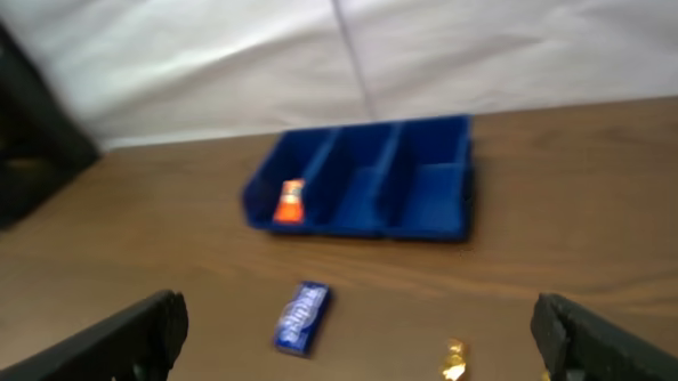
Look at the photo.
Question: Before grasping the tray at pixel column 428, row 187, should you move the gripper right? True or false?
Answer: True

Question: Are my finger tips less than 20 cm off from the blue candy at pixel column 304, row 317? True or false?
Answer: False

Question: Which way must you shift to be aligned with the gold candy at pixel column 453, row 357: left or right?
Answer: From what I can see, right.

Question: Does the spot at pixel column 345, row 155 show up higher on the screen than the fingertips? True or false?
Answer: True.

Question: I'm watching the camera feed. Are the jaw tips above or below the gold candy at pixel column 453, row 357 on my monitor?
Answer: The jaw tips appear above the gold candy at pixel column 453, row 357 in the camera image.

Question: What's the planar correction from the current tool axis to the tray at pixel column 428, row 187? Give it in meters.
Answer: It's 0.083 m to the right and 0.183 m down in the gripper's frame.

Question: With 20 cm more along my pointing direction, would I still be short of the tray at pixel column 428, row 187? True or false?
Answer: True

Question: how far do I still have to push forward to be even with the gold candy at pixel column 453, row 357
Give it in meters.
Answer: That'd be 0.147 m.

